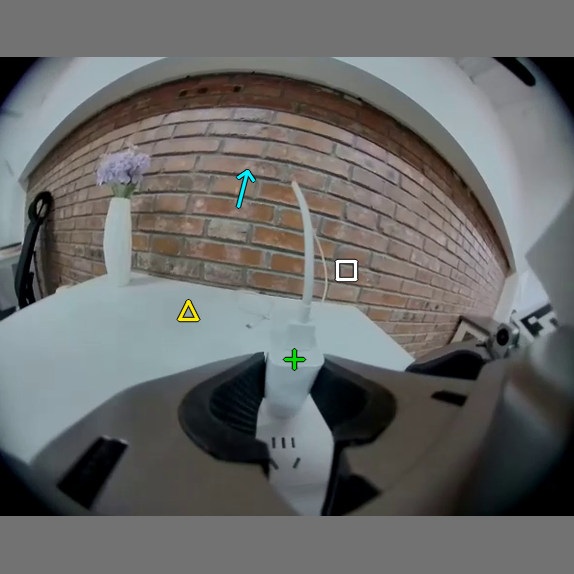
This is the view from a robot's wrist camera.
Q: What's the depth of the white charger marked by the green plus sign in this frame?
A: ~62 millimeters
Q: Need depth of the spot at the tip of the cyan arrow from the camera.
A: ~314 millimeters
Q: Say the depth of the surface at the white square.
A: ~423 millimeters
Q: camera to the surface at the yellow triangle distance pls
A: ~259 millimeters
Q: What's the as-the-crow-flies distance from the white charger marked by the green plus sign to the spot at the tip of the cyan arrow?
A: ~433 millimeters
